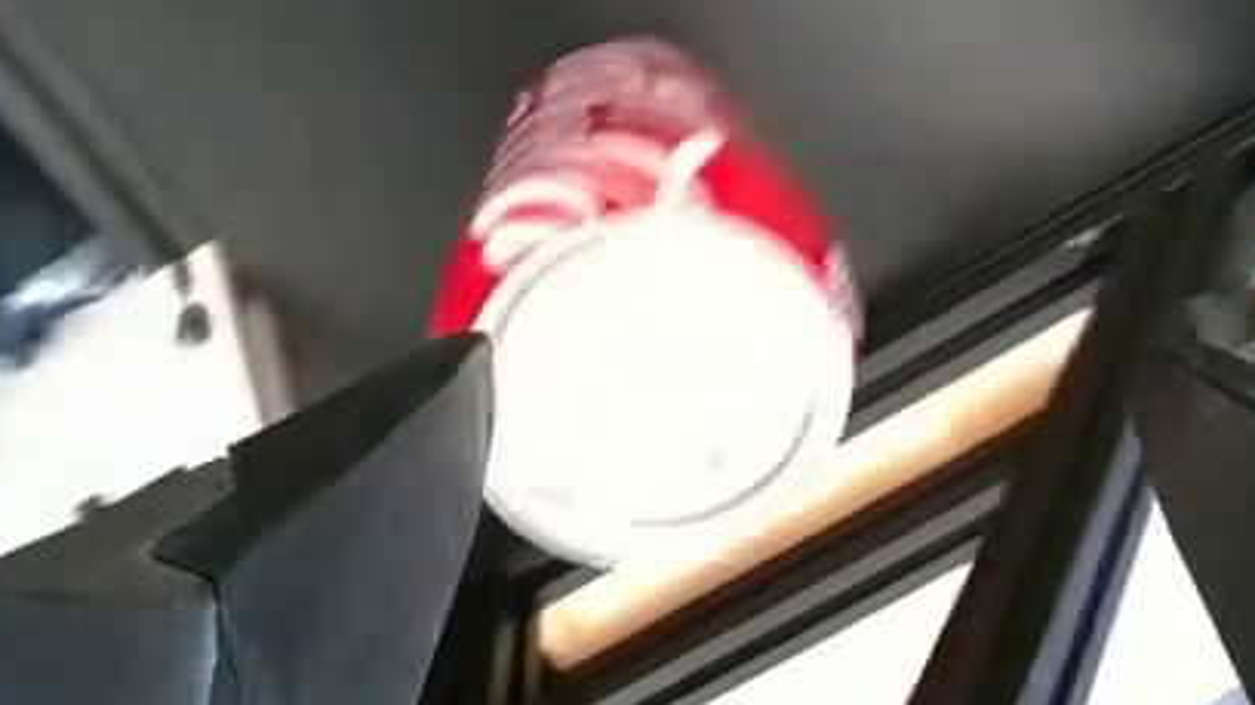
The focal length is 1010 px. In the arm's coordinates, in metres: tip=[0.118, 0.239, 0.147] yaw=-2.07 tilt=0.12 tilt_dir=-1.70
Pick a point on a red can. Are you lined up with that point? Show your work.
Red can: pixel (647, 275)
Where the gripper would land: (786, 302)
Offset right in the image ≈ -0.017 m
Offset up in the image ≈ 0.004 m
Image right, in the arm's axes = (cos(yaw), sin(yaw)) = (cos(-2.07), sin(-2.07)) = (-0.479, -0.878)
Image up, in the arm's axes = (-sin(yaw), cos(yaw)) = (0.878, -0.479)
Move = offset right × image right + offset up × image up = -0.017 × (-0.479, -0.878) + 0.004 × (0.878, -0.479) = (0.012, 0.013) m
New position = tip + move = (0.118, 0.239) + (0.012, 0.013) = (0.130, 0.252) m
Length of the move = √(0.012² + 0.013²) = 0.018 m
Lined up (within 0.02 m)? 0.018 < 0.02, so yes
